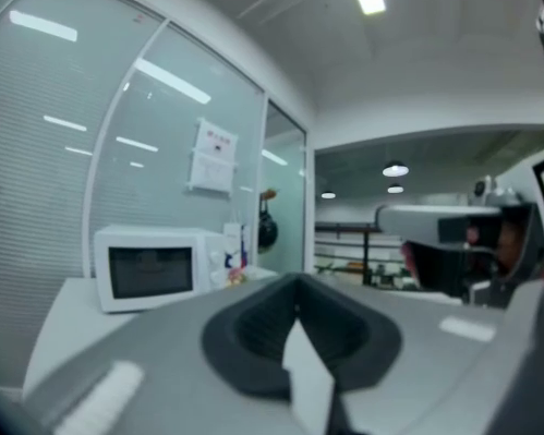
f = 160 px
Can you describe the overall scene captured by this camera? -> The view shows a bright indoor space with frosted glass panels on the left and a white appliance with a dark front on a white surface beside them. A dark gripper part reaches in from the bottom over a grey surface, and robotic-looking equipment stands on the right. Behind it, a wide opening leads to an area with round hanging lamps and dark shelving or railings.
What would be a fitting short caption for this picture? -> Gripper's view of a glass-walled workspace
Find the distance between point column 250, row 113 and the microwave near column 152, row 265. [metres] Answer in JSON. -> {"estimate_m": 1.35}
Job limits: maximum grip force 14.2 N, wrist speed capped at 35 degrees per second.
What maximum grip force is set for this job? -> The maximum grip force is set at 14.2 N.
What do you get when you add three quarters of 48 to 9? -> Three quarters of 48 is 36, and adding 9 gives 45.
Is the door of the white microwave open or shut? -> Shut
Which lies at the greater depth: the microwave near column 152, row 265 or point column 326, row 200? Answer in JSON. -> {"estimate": "point column 326, row 200"}
